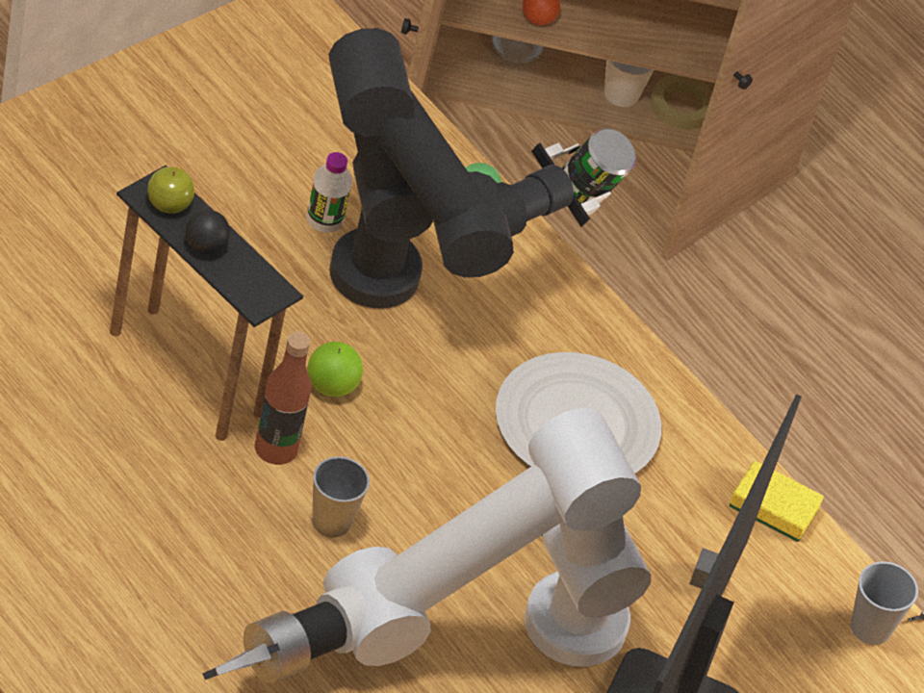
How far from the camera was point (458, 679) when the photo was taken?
16.678 ft

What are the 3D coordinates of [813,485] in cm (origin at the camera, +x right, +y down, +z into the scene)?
(58.6, 23.2, 642.4)

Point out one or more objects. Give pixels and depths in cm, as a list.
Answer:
- plate [573,389]: 543.0 cm
- sponge [781,503]: 532.3 cm

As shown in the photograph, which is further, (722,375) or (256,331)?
(722,375)

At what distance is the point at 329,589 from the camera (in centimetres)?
503.4

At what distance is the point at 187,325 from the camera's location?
5391 mm

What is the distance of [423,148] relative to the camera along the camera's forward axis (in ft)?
17.039

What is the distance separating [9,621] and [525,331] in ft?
2.975

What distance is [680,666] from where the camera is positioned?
15.834 feet

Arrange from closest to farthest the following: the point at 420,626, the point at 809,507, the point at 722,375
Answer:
the point at 420,626, the point at 809,507, the point at 722,375

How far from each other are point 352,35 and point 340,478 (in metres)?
0.596

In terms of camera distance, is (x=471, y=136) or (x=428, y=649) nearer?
(x=428, y=649)

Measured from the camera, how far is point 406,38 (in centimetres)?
693.1

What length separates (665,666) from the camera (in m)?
4.605

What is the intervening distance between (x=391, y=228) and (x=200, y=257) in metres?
0.347

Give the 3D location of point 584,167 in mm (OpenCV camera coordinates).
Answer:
(171, -249, 5381)

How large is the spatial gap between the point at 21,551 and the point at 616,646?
0.798 metres

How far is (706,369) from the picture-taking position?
6.549m
